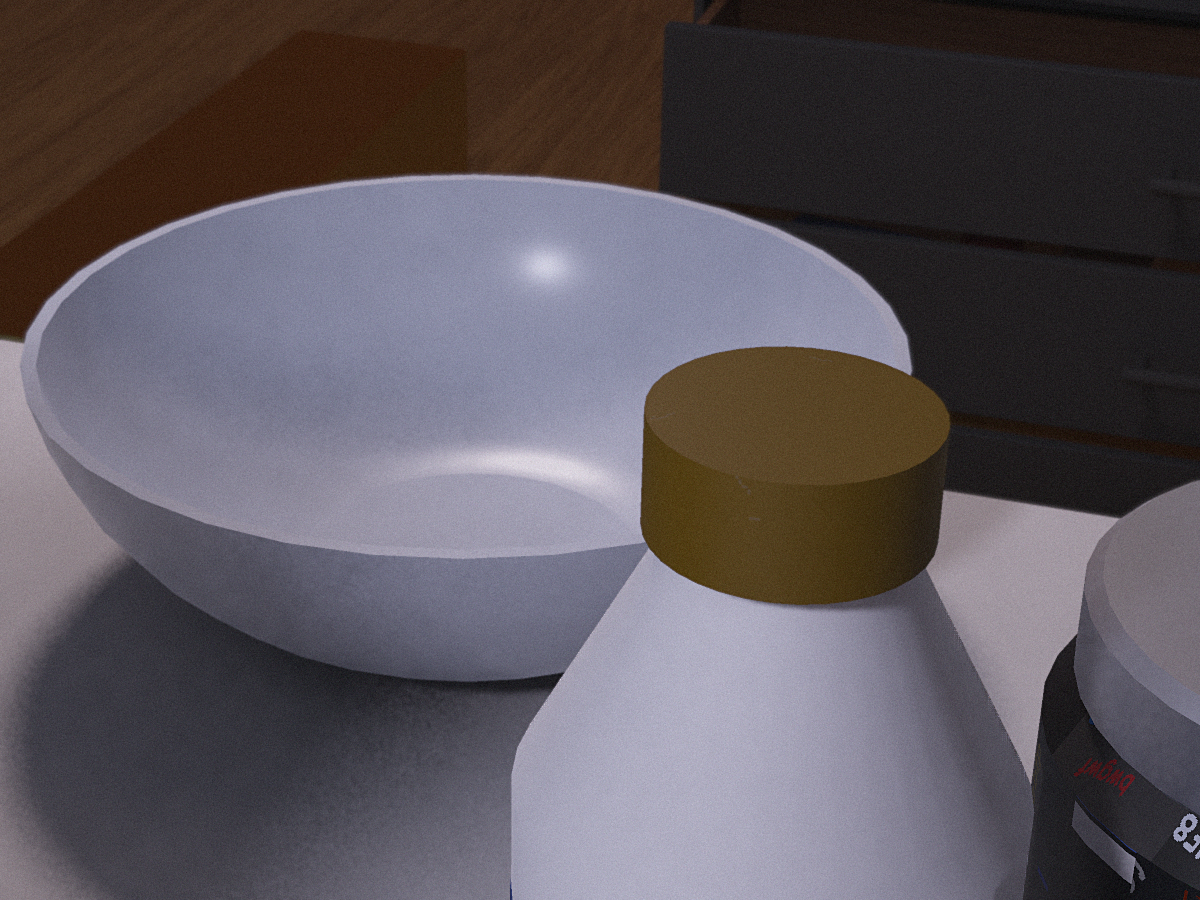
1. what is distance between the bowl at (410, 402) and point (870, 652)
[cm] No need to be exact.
about 31 centimetres
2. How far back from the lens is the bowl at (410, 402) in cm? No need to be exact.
about 52 centimetres
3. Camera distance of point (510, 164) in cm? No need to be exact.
about 275 centimetres
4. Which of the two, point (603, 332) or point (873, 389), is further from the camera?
point (603, 332)
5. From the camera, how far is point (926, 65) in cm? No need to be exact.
about 151 centimetres
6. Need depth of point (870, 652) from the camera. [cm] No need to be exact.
about 23 centimetres
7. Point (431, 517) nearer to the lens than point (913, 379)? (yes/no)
no
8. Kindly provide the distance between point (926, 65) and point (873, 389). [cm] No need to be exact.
about 131 centimetres
